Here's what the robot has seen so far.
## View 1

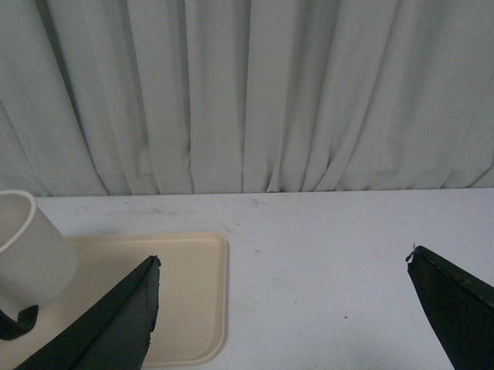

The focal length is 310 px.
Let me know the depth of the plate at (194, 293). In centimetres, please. 41.8 cm or so.
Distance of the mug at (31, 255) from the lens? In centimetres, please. Depth: 28.1 cm.
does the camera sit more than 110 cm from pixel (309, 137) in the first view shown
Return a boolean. False
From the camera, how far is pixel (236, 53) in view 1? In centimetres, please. Estimated at 47.3 cm.
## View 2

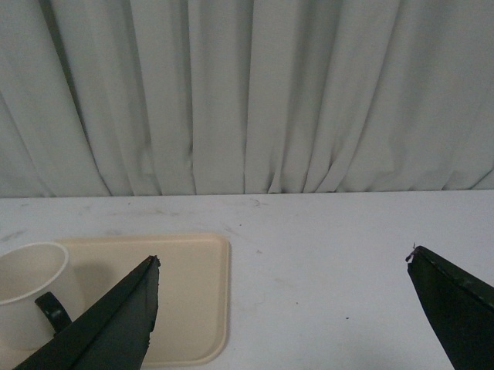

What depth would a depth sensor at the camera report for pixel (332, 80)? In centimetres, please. Roughly 48.9 cm.
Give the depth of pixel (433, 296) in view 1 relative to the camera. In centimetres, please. About 8.6 cm from the camera.
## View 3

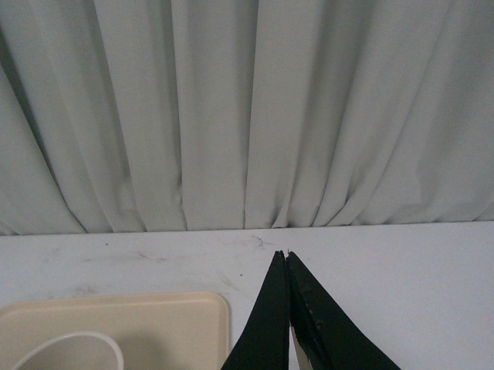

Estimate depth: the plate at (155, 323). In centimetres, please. The depth is 38.5 cm.
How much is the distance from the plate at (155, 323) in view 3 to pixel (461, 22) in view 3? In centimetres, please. Straight line: 51.3 cm.
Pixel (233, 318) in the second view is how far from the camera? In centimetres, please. 38.6 cm.
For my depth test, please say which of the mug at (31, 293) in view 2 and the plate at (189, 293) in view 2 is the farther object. I think the plate.
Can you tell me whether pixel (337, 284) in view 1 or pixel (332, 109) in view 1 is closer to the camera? Pixel (337, 284) in view 1, I think.
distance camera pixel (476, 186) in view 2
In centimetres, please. It's roughly 64.7 cm from the lens.
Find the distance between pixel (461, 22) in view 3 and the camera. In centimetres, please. Looks like 34.8 cm.
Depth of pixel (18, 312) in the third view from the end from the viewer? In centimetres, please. The depth is 29.4 cm.
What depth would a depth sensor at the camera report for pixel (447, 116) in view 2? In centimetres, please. Approximately 53.6 cm.
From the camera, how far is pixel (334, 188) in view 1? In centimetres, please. Roughly 63.9 cm.
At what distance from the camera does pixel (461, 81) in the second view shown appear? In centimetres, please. I'd estimate 49.9 cm.
